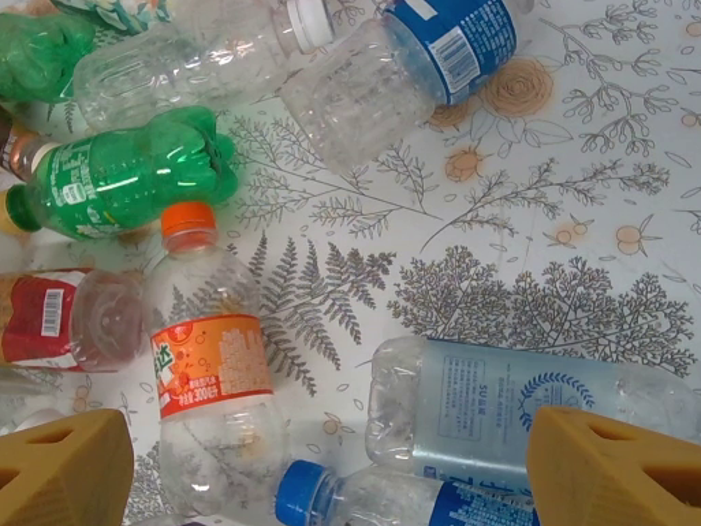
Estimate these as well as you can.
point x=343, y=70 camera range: 0.270 meters.
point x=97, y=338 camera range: 0.290 meters.
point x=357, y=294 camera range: 0.305 meters.
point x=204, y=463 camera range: 0.246 meters.
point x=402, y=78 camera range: 0.269 meters.
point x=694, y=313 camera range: 0.262 meters.
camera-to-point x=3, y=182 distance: 0.390 meters.
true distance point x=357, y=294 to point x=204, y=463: 0.118 meters.
